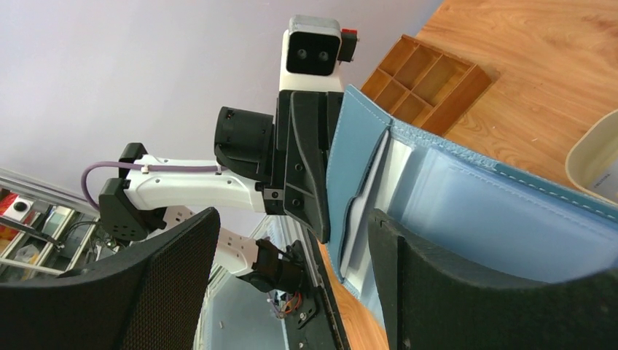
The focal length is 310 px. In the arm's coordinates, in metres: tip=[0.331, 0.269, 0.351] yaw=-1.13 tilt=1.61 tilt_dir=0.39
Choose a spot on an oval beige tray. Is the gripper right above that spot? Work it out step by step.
Oval beige tray: at (593, 154)
Spot straight below the gripper: (355, 246)
Gap right in the image ≈ 0.128 m
Gap up in the image ≈ 0.156 m
Image right, in the arm's axes = (cos(yaw), sin(yaw)) = (cos(-1.13), sin(-1.13)) = (0.427, -0.904)
Image up, in the arm's axes = (-sin(yaw), cos(yaw)) = (0.904, 0.427)
Move = gap right × image right + gap up × image up = 0.128 × (0.427, -0.904) + 0.156 × (0.904, 0.427) = (0.196, -0.049) m
Target = tip + move = (0.331, 0.269) + (0.196, -0.049) = (0.527, 0.220) m
Distance to move = √(0.196² + (-0.049)²) = 0.202 m
Lined up (within 0.02 m)? 0.202 ≥ 0.02, so no
